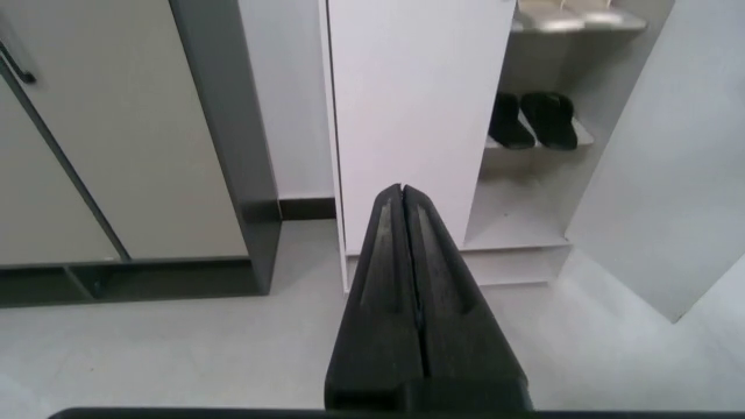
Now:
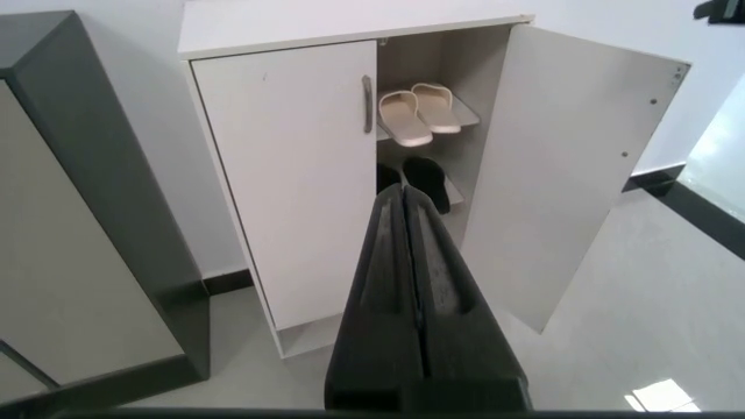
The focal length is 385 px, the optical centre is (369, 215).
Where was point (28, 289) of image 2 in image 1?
[115, 130]
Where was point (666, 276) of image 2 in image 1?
out of view
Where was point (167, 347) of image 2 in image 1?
[234, 246]
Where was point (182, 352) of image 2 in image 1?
[247, 253]
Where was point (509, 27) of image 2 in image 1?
out of view
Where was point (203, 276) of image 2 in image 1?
[279, 196]
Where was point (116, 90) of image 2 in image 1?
out of view
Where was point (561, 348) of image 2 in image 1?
[692, 357]
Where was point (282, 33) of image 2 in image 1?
out of view
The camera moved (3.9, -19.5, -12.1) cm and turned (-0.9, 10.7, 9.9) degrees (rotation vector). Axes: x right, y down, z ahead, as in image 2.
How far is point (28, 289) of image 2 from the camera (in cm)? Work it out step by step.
In image 1: (115, 130)
Lens distortion: small
With the camera's turn undone = (115, 130) rotated by (0.9, -10.7, -9.9) degrees = (-19, 168)
Shift in y = 168 − 289 = -121 px
Pixels from centre = 168 − 215 = -47 px
Depth = (focal length × move down − pixels from centre × move ahead) ÷ shift = (385 × (-19.5) − (-47) × (-12.1)) ÷ (-121) = (-7507.5 − 568.7) ÷ (-121) = -8076.2 ÷ (-121) = 66.7 cm
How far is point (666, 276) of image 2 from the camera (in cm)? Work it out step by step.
In image 1: out of view, so can't triangulate
Estimated depth ≈ 126.6 cm
